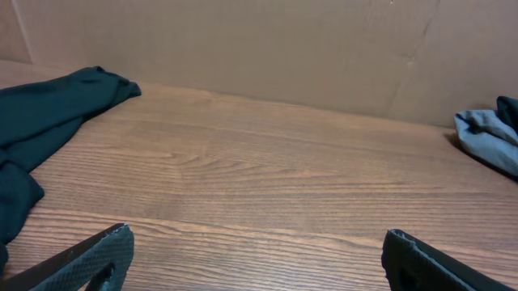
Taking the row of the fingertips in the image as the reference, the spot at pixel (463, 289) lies below it.
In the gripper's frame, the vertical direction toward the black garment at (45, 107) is down.
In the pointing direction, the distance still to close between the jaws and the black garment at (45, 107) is 29.4 cm.
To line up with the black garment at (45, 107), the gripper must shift left.
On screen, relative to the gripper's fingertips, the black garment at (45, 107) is higher.
